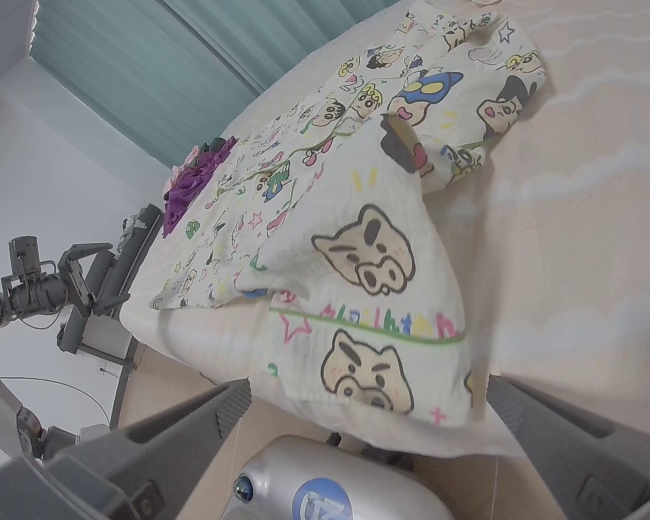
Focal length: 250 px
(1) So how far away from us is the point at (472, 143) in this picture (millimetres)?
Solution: 129 mm.
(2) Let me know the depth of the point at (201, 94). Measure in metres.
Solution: 1.679 m.
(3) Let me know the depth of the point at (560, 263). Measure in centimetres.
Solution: 7.9 cm.
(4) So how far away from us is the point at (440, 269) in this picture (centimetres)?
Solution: 8.8 cm.
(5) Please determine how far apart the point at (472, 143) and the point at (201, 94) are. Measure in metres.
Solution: 2.255 m.
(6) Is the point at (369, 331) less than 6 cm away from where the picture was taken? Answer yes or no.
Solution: No.
